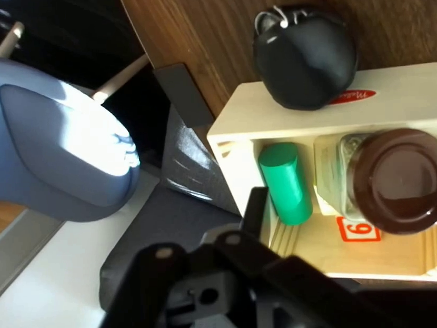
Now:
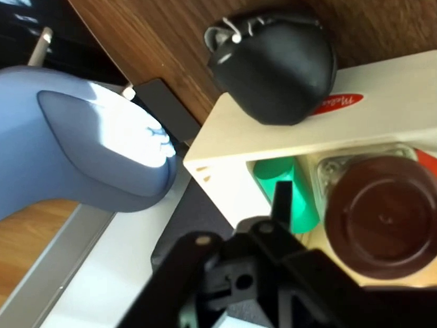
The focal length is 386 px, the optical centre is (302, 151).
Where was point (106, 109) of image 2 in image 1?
[73, 111]
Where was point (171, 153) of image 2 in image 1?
[135, 163]
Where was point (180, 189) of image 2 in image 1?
[138, 202]
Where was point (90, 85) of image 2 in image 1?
[61, 84]
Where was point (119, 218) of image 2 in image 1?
[68, 227]
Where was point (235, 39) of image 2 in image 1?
[283, 24]
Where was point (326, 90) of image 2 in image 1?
[347, 82]
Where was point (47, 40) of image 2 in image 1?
[17, 35]
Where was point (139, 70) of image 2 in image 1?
[164, 54]
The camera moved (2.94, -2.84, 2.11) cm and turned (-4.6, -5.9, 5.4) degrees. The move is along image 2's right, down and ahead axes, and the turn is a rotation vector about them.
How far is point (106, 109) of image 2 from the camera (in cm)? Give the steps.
Match in image 1: (73, 111)
Lens distortion: small
Corrected for the turn = (73, 111) rotated by (4.6, 5.9, -5.4) degrees = (118, 101)
Shift in x = 118 - 106 = 12 px
Pixels from centre = 118 - 302 = -184 px
Depth = (focal length × move right - pixels from centre × move ahead) / shift = (386 × 2.94 - (-184) × 2.11) / 12 = (1134.84 - (-388.24)) / 12 = 1523.08 / 12 = 126.9 cm
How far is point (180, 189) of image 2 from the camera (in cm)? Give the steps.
Match in image 1: (138, 202)
Lens distortion: small
Corrected for the turn = (138, 202) rotated by (4.6, 5.9, -5.4) degrees = (188, 182)
Shift in x = 188 - 180 = 8 px, too small to triangulate
Depth ≈ 168.1 cm
